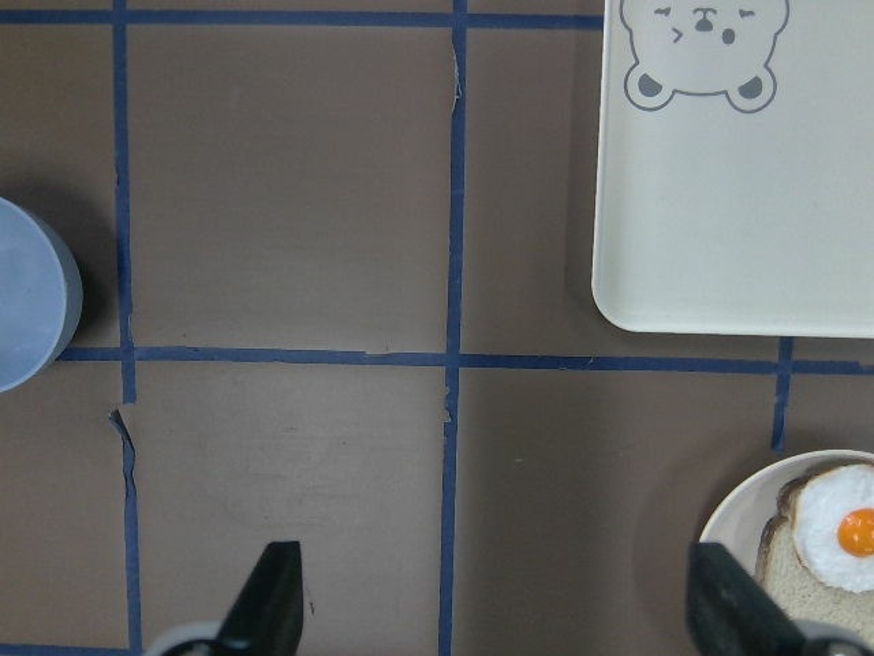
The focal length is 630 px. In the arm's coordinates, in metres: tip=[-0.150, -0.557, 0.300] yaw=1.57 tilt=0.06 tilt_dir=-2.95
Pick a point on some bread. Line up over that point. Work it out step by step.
Bread: at (790, 584)
Where the gripper would land: (466, 386)
Offset right in the image ≈ 0.233 m
Offset up in the image ≈ -0.150 m
Image right, in the arm's axes = (cos(yaw), sin(yaw)) = (cos(1.57), sin(1.57)) = (0.001, 1.000)
Image up, in the arm's axes = (-sin(yaw), cos(yaw)) = (-1.000, 0.001)
Move = offset right × image right + offset up × image up = 0.233 × (0.001, 1.000) + (-0.150) × (-1.000, 0.001) = (0.150, 0.233) m
Target = tip + move = (-0.150, -0.557) + (0.150, 0.233) = (0.000, -0.324) m
Distance to move = √(0.150² + 0.233²) = 0.277 m
Lined up already (within 0.02 m)? 0.277 ≥ 0.02, so no
